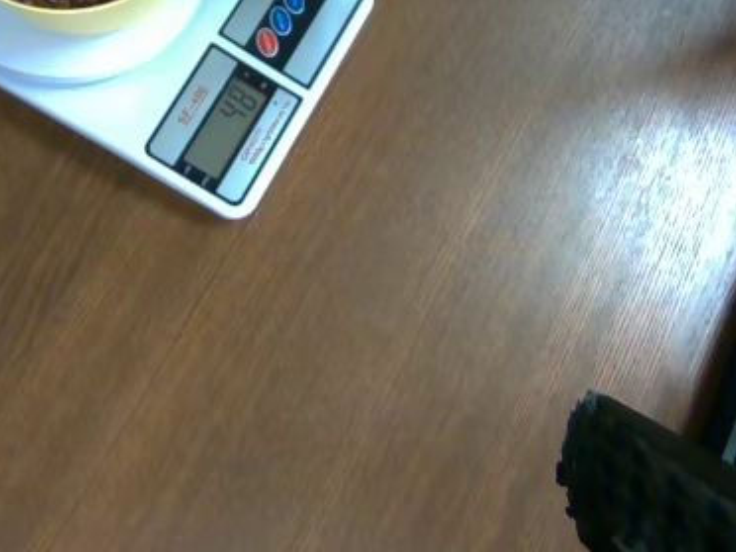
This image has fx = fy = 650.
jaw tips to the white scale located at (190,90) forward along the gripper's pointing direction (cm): 24.7
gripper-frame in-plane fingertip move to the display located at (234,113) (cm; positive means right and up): (-2.2, -3.5)
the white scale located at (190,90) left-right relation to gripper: left
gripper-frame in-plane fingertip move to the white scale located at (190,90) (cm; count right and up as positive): (-4.4, -2.3)
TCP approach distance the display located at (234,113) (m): 0.244
